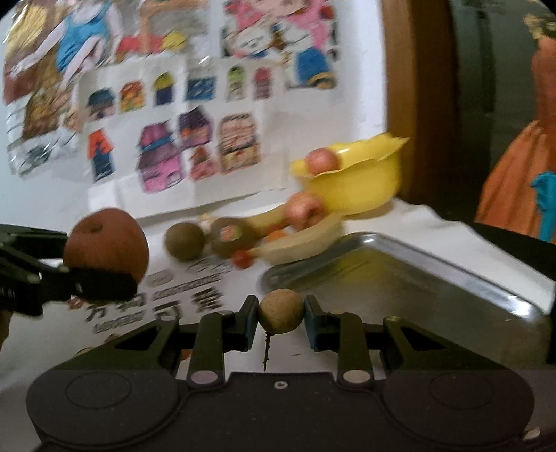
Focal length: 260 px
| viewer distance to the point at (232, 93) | 39.1 centimeters |
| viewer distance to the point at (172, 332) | 7.9 centimeters |
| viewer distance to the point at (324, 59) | 44.6 centimeters |
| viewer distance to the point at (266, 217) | 40.4 centimeters |
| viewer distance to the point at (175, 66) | 31.8 centimeters |
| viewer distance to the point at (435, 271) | 28.7 centimeters |
